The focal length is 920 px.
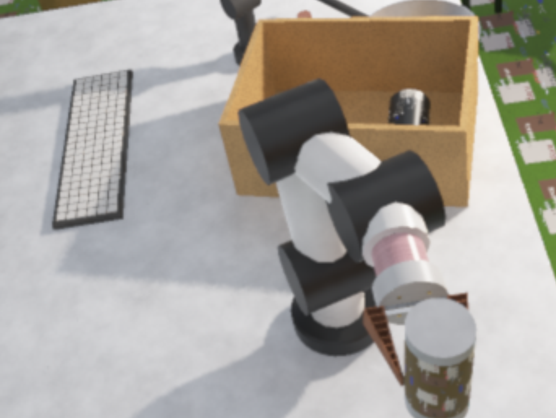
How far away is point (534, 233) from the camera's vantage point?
58.25 inches

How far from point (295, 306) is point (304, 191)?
257 millimetres

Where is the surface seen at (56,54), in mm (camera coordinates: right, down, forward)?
(-504, -350, 2038)

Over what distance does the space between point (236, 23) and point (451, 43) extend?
0.439 m

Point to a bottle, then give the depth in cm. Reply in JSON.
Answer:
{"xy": [439, 365], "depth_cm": 91.9}

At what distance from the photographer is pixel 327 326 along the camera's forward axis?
4.508 feet

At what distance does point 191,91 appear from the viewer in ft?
6.120

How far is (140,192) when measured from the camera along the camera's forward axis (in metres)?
1.682

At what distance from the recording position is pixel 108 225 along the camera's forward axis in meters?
1.637

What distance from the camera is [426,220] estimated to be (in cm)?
113.8

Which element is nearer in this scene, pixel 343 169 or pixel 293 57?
pixel 343 169

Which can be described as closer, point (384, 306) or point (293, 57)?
point (384, 306)

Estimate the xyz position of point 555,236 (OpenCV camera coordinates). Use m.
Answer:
(0.783, 0.075, 2.669)

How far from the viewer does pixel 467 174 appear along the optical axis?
4.862ft

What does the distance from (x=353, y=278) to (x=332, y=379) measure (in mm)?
163

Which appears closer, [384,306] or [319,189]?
[384,306]

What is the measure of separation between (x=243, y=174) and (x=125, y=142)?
0.979ft

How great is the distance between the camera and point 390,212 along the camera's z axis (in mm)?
1111

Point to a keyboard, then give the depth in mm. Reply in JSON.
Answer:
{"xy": [95, 152], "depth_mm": 1758}
